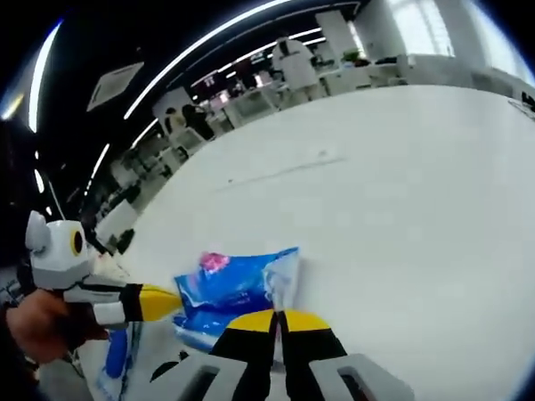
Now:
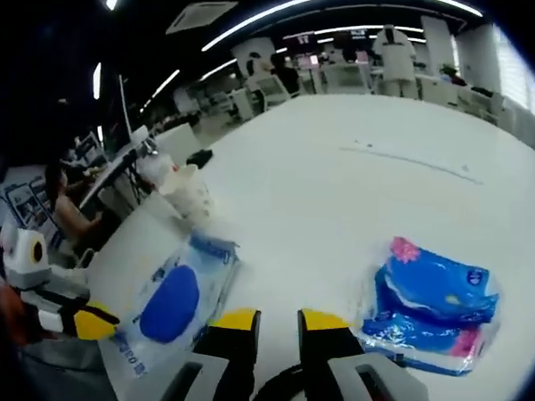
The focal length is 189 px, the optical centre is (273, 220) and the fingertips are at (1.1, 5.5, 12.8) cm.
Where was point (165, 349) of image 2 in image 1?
[118, 381]
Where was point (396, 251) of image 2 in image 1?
[206, 265]
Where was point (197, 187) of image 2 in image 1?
[111, 268]
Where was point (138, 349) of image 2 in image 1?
[107, 386]
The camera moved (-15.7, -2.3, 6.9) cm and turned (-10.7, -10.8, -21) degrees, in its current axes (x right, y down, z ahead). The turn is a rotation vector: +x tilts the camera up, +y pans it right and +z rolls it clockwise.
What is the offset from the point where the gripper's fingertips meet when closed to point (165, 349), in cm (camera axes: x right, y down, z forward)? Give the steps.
In image 1: (118, 381)
Lens distortion: too large to triangulate
Estimated depth: about 14.3 cm
Right of the camera: about -11.7 cm
Down from the camera: about 14.0 cm
From the fingertips = (right, down, depth) - fingertips = (-11.7, 14.0, 14.3) - (1.1, 5.5, 12.8) = (-12.8, 8.5, 1.5) cm
Between the fingers? no
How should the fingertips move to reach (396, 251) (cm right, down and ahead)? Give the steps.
In image 1: (206, 265)
Lens distortion: too large to triangulate
Estimated depth: about 15.1 cm
Right of the camera: about 11.8 cm
Down from the camera: about 3.0 cm
From the fingertips = (right, down, depth) - fingertips = (11.8, 3.0, 15.1) - (1.1, 5.5, 12.8) = (10.7, -2.5, 2.3) cm
Between the fingers? no
